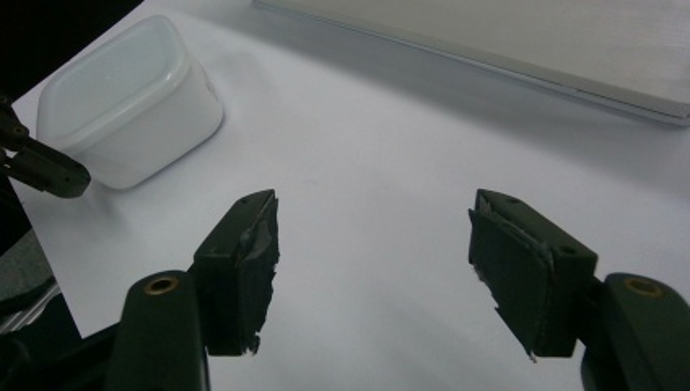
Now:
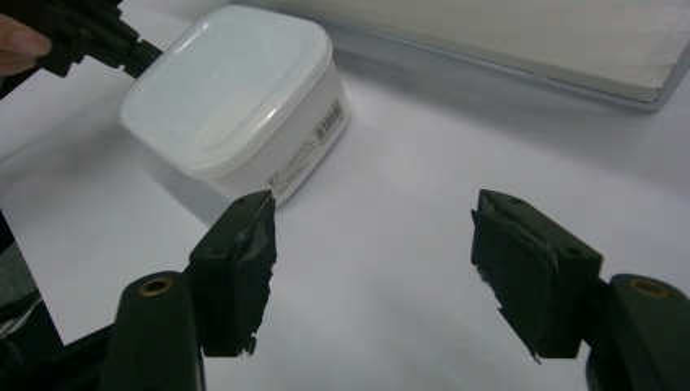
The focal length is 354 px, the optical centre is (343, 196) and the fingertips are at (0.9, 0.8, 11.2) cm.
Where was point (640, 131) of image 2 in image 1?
[669, 146]
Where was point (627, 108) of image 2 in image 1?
[658, 122]
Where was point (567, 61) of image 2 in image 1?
[595, 73]
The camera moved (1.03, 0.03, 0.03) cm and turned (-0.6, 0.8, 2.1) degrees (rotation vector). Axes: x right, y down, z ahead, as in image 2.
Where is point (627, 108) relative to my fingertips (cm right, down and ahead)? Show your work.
Match in image 1: (658, 122)
Lens distortion: small
Corrected for the turn = (658, 122) rotated by (0.6, -0.8, -2.1) degrees = (647, 108)
Disparity in x = 647 − 627 = 20 px
Pixels from centre = 647 − 343 = 304 px
Depth = (focal length × move right − pixels from centre × move ahead) / disparity = (354 × 1.03 − 304 × 0.03) / 20 = (364.62 − 9.12) / 20 = 355.5 / 20 = 17.8 cm
Right of the camera = (x − centre x) × depth / focal length = (627 − 343) × 17.8 / 354 = 14.3 cm
Down from the camera = (y − centre y) × depth / focal length = (108 − 196) × 17.8 / 354 = -4.4 cm
Offset = (right, down, depth) − fingertips = (14.3, -4.4, 17.8) − (0.9, 0.8, 11.2) = (13.4, -5.2, 6.6) cm
Between the fingers? no
